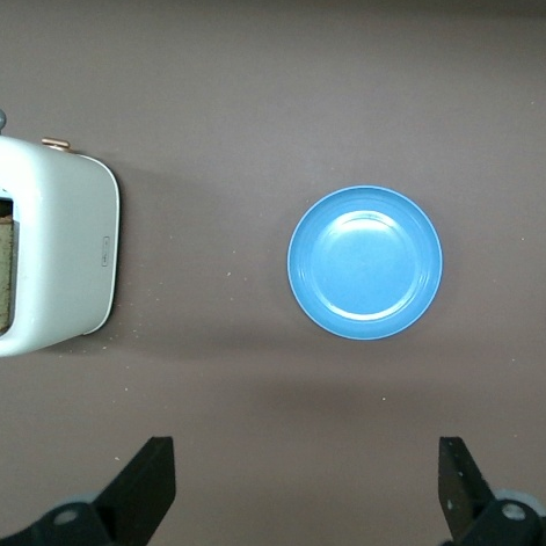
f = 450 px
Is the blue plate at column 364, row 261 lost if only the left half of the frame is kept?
yes
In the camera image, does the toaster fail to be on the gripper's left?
no
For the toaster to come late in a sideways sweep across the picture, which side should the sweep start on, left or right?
right
